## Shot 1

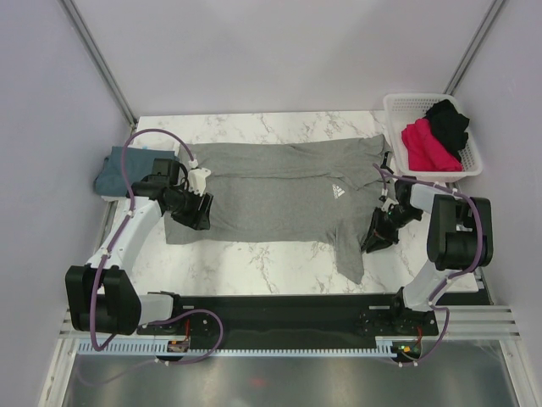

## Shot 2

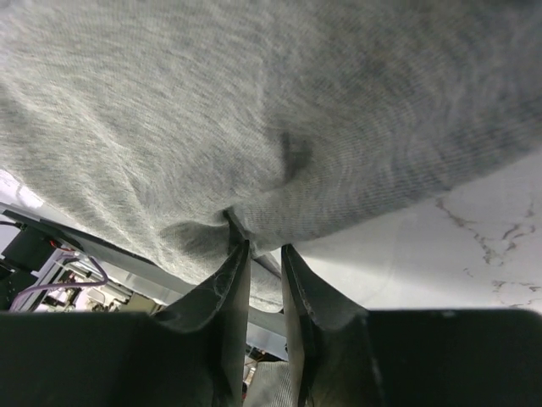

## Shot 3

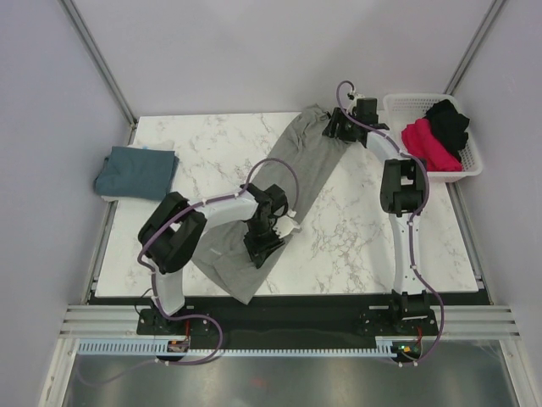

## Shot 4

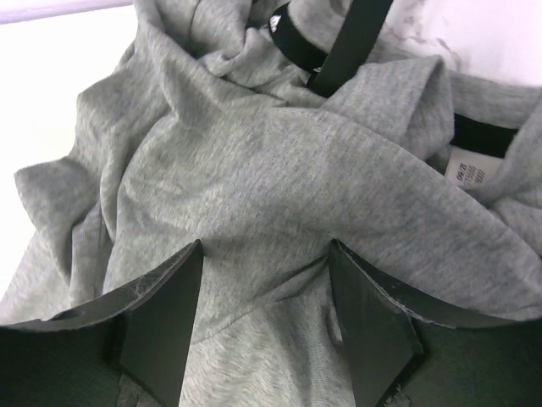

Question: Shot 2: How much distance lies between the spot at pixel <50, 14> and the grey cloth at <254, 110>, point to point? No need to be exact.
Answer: 5cm

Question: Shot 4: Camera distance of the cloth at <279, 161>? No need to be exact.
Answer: 14cm

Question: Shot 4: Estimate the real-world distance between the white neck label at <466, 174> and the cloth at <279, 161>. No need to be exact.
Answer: 8cm

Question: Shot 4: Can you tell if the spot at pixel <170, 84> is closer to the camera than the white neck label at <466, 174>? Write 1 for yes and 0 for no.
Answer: 0

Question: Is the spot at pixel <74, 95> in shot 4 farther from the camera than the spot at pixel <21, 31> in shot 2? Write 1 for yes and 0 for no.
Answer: 1

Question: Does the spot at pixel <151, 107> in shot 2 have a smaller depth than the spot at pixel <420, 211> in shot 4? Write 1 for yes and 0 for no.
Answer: 1

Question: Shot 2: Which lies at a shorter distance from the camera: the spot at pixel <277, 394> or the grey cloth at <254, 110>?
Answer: The grey cloth at <254, 110>

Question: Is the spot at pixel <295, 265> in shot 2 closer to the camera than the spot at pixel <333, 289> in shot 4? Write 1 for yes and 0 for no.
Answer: 1

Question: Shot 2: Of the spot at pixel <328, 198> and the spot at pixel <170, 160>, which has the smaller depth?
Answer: The spot at pixel <328, 198>

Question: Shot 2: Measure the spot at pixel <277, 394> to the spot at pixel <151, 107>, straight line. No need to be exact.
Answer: 95cm

